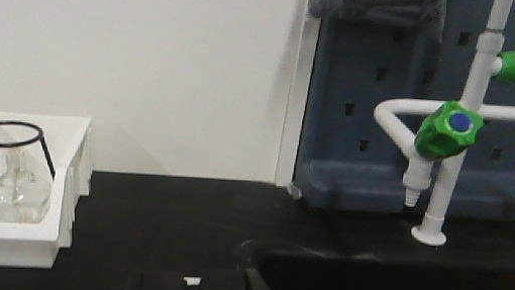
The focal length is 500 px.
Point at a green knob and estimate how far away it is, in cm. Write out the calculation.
Location: (449, 129)
Edge pixels: (432, 113), (462, 151)
Apparent size = √((462 - 432)² + (151 - 113)²) = 48 px
Real size ≈ 4.0 cm
Depth = focal length · real size / apparent size = 500 · 4.0 / 48 = 41.7 cm
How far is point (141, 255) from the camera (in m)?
0.609
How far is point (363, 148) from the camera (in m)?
0.774
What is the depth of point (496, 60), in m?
0.577
